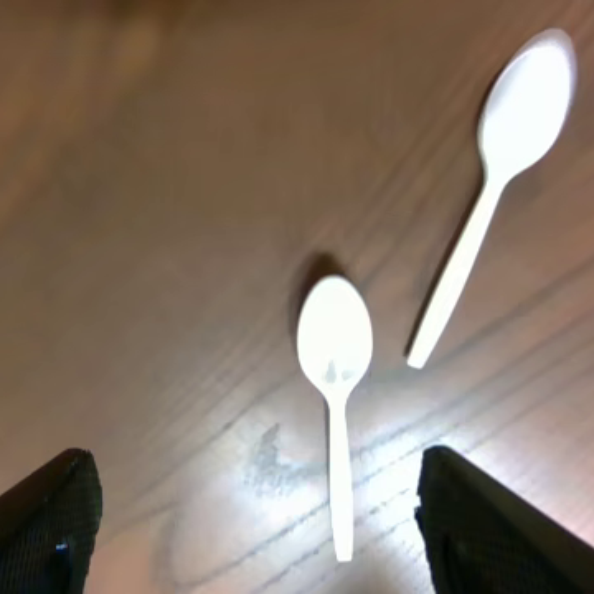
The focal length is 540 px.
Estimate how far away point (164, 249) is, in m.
0.28
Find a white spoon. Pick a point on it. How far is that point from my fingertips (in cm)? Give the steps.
Where the fingertips would meet: at (248, 491), depth ≈ 9.5 cm
White spoon: at (530, 96), depth ≈ 25.0 cm
Ahead = object depth - fingertip depth = 25.0 - 9.5 = 15.5 cm
Right of the fingertips ≈ 13.3 cm
Down from the fingertips ≈ -12.8 cm
Total distance = sqrt(ahead^2 + right^2 + down^2) = sqrt(15.5^2 + 13.3^2 + (-12.8)^2) = 24.1 cm
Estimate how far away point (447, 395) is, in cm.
28.6
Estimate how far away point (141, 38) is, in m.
0.26
